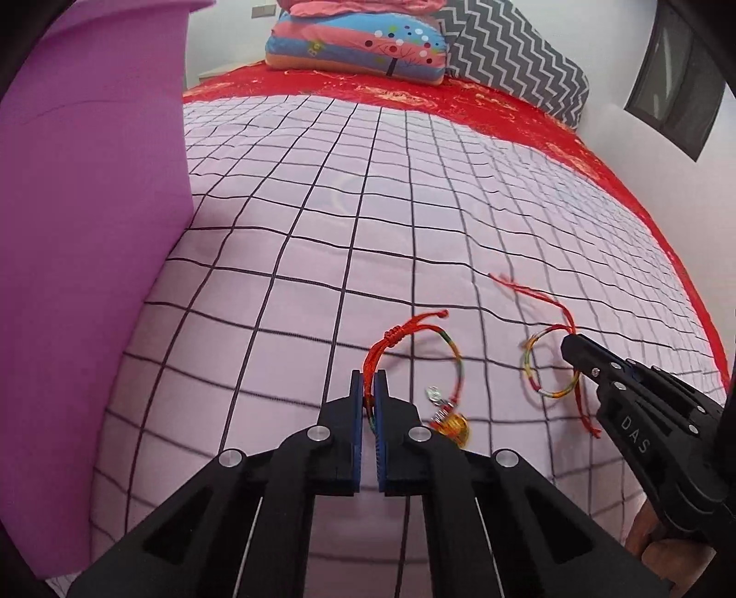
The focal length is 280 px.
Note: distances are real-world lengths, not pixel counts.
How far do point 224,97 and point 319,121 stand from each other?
0.346m

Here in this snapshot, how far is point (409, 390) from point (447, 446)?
7.8 cm

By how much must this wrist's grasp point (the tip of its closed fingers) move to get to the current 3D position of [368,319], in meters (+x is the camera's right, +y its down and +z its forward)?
(0.000, -0.027, 0.042)

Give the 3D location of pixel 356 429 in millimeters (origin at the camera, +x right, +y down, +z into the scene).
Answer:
(-4, 39, 84)

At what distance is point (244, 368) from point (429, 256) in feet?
0.502

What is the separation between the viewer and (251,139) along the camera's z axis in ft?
0.969

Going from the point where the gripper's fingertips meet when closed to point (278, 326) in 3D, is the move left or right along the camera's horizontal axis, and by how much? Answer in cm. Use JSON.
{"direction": "left", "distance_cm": 5.2}

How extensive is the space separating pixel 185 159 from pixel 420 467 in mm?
234

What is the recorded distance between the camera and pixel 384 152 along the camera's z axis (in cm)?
31.6

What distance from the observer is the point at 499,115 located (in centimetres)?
71.2

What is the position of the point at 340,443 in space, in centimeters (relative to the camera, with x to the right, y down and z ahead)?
(-0.9, 4.1, 7.8)

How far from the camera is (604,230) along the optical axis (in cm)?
34.8

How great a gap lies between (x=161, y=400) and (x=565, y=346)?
247 millimetres

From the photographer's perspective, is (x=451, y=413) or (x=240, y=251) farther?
(x=240, y=251)

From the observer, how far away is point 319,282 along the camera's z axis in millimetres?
181

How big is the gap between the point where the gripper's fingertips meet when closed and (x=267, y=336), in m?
0.064

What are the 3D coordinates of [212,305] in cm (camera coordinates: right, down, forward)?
(-9.7, -0.1, 15.6)

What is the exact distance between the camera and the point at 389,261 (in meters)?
0.202

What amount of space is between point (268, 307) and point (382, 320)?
0.229 feet

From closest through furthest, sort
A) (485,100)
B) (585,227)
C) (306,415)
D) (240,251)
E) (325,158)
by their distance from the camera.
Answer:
(306,415)
(240,251)
(325,158)
(585,227)
(485,100)

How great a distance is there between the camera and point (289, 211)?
0.216m

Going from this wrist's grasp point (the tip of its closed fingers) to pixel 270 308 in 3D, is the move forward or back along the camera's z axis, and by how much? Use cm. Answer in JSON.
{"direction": "forward", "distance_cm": 3.2}

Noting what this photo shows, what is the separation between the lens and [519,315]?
0.195 meters

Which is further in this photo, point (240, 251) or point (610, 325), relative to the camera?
point (610, 325)

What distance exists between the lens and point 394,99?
1.768ft

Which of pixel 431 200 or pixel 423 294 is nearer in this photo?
pixel 423 294

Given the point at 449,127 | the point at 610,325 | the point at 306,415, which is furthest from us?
the point at 449,127
